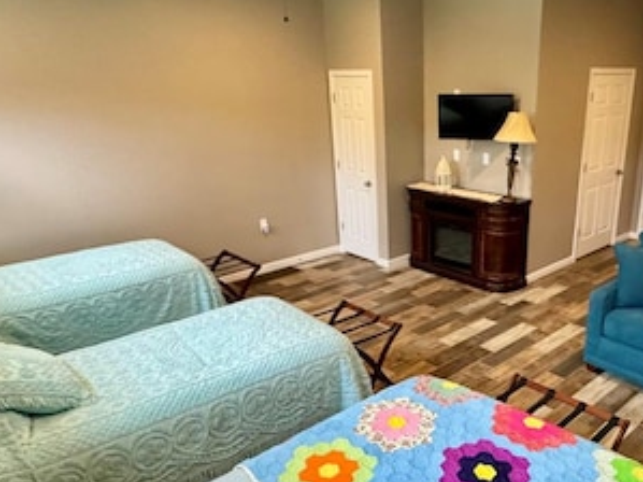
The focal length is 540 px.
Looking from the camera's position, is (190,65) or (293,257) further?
(293,257)

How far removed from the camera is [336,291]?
4.91m

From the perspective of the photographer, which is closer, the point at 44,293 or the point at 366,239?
the point at 44,293

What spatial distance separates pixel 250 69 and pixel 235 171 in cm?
88

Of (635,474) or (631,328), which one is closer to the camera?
(635,474)

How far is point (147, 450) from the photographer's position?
212 centimetres

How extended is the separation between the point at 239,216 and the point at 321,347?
2937 mm

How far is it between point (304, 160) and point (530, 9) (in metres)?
2.49

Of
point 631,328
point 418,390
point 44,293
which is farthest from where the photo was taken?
point 44,293

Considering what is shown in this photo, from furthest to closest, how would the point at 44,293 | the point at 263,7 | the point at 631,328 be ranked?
the point at 263,7 → the point at 44,293 → the point at 631,328

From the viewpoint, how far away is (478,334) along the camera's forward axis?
3.81 metres

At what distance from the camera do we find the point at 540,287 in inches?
179

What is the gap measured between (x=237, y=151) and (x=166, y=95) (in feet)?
2.36

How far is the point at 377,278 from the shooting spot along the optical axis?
5160 millimetres

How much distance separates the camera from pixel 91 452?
205cm

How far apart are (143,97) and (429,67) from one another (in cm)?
246

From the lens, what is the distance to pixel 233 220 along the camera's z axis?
17.3ft

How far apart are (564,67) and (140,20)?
3.34 meters

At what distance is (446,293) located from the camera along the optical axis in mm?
4654

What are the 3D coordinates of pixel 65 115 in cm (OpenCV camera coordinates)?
(-175, -87, 447)

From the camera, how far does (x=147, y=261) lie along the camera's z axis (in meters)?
3.87

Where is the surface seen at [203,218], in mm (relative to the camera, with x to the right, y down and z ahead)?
(-961, -168, 5134)

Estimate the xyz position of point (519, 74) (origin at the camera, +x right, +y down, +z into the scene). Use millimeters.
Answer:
(1656, -1361, 4307)
